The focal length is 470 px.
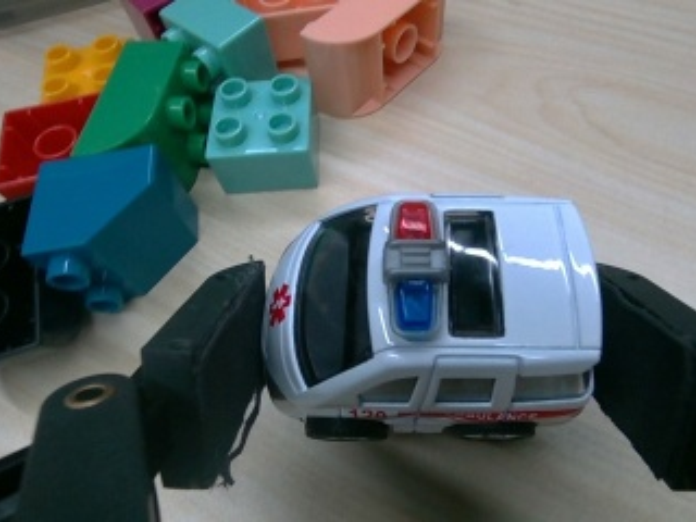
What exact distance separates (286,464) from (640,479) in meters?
0.085

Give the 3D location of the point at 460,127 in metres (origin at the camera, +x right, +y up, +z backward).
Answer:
(0.040, 0.047, -0.165)

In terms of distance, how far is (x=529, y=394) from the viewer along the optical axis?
76 millimetres

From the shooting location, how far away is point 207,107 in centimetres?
16.2

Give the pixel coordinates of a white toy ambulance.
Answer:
(438, 312)

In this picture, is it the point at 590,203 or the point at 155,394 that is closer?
the point at 155,394

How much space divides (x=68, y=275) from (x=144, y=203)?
0.025 metres

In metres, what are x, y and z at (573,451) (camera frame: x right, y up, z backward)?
(0.055, -0.047, -0.112)

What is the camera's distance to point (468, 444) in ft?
0.377

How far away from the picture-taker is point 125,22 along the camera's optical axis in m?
0.211

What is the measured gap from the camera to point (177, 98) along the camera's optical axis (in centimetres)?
14.5

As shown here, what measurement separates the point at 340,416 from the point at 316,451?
4.1 centimetres

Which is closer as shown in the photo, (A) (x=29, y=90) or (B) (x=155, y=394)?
(B) (x=155, y=394)

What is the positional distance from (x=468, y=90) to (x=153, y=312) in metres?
0.132

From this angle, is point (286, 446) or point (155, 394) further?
point (286, 446)

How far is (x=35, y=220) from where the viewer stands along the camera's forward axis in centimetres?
12.2

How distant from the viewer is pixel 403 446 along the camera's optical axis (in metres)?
0.116

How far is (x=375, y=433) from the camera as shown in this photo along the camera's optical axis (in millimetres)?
85
